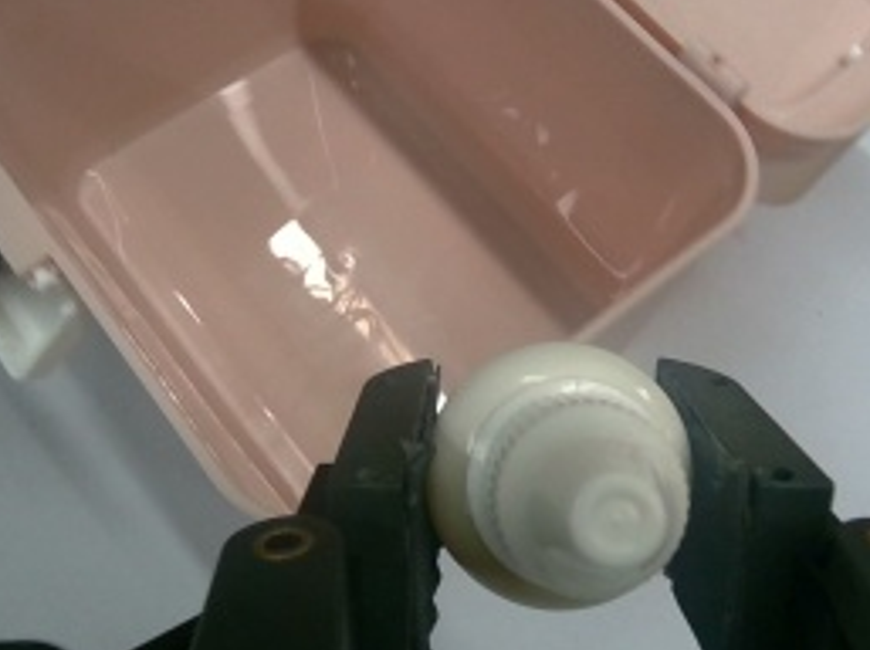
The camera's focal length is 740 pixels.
> With x growing to the right, is centre_x minus the lid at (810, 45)'s x greater than zero?
No
> If the arm must approach the lid from the side without crossing over the small bottle at (560, 441) in the image, should it come from the left or right?
Right
